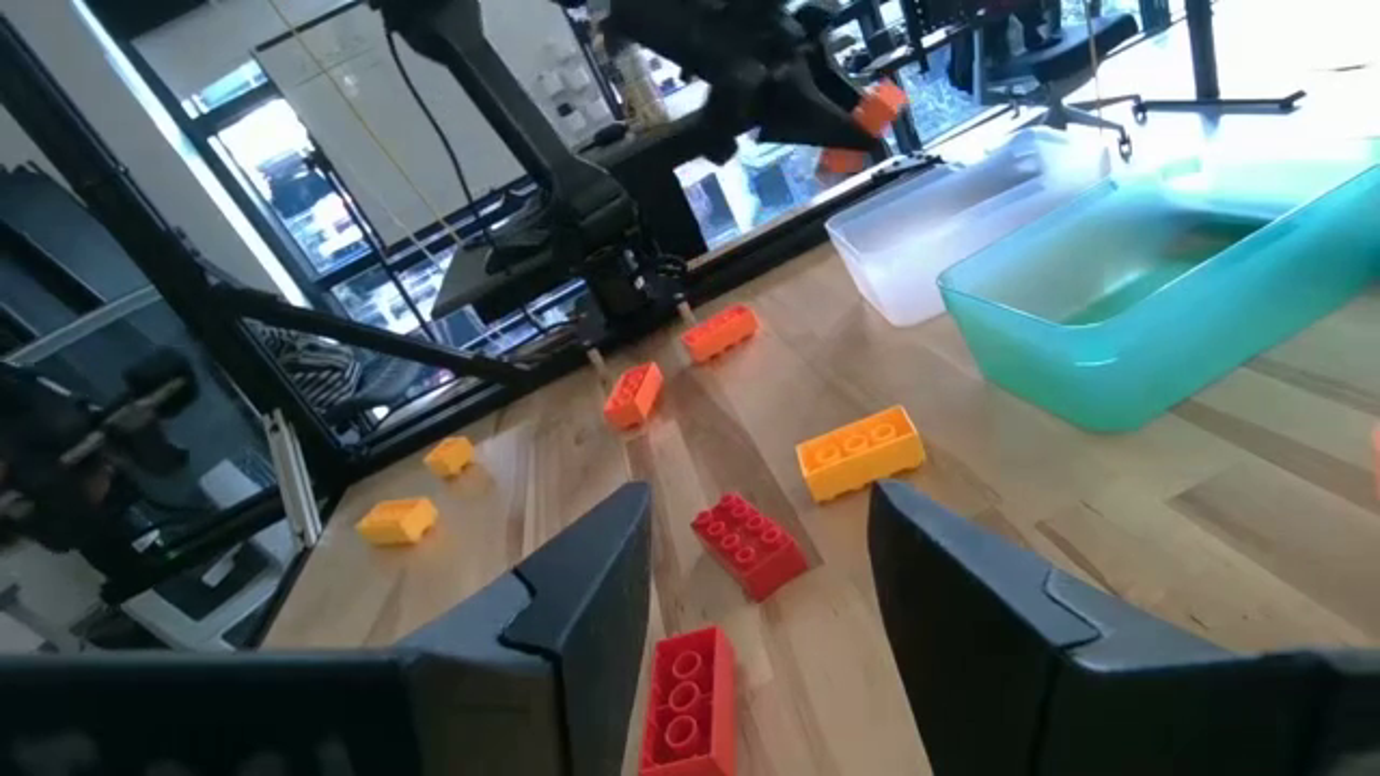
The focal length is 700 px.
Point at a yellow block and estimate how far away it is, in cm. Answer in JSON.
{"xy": [859, 453], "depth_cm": 37.3}
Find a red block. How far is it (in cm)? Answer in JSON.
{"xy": [749, 542], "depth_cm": 35.3}
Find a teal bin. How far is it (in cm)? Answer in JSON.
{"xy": [1234, 270], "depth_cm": 30.6}
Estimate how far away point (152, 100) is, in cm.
291.0
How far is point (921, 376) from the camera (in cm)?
45.5
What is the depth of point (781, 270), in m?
0.750
